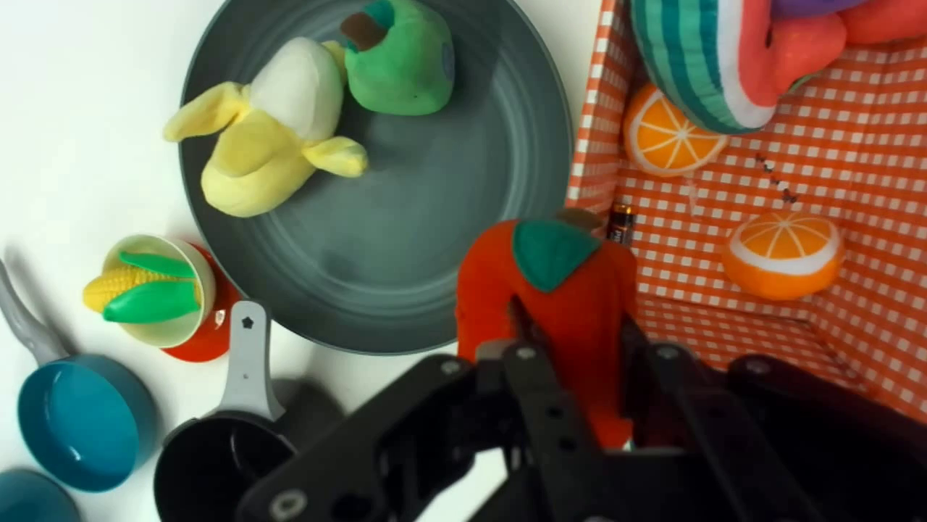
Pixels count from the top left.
Which side of the image, right or left, is farther from the green leaf at 159,301? Return JSON.
=> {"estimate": "right"}
When the green leaf at 159,301 is dragged toward the photo's centre, which side of it leads, right or left? Return JSON.
=> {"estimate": "right"}
Rebuilding this photo as paper cutout layers, should the green leaf at 159,301 be placed behind the red plush at 577,312? Return JSON.
=> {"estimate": "yes"}
